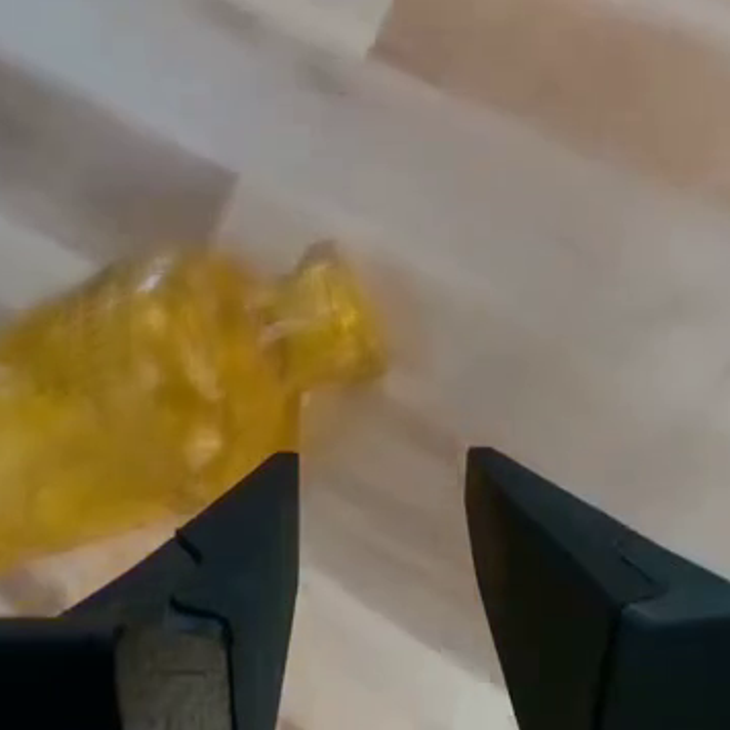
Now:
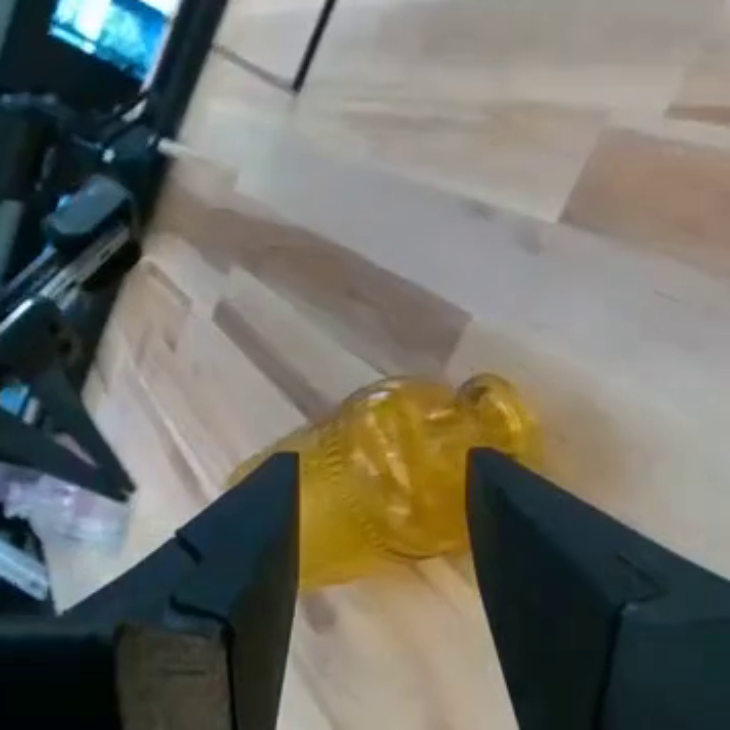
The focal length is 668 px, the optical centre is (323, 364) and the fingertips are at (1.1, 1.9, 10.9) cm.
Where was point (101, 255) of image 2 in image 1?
out of view
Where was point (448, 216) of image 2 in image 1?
[184, 20]
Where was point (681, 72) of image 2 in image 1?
out of view
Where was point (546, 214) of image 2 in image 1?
[349, 42]
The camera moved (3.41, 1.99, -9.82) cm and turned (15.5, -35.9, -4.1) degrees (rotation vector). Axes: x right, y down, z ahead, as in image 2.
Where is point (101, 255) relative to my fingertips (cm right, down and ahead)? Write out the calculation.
Match in image 1: out of view, so can't triangulate
Depth ≈ 29.2 cm
Right of the camera = (x - centre x) × depth / focal length = (101 - 323) × 29.2 / 668 = -9.7 cm
Down from the camera = (y - centre y) × depth / focal length = (255 - 364) × 29.2 / 668 = -4.8 cm
From the fingertips = (right, down, depth) - fingertips = (-9.7, -4.8, 29.2) - (1.1, 1.9, 10.9) = (-10.8, -6.7, 18.3) cm
Would closing now pinch that exact spot? no
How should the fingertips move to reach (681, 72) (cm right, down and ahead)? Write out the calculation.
Match in image 1: out of view, so can't triangulate
Depth ≈ 22.1 cm
Right of the camera ≈ 12.0 cm
Down from the camera ≈ -9.8 cm
From the fingertips = (right, down, depth) - fingertips = (12.0, -9.8, 22.1) - (1.1, 1.9, 10.9) = (10.9, -11.7, 11.2) cm
Would closing now pinch that exact spot? no
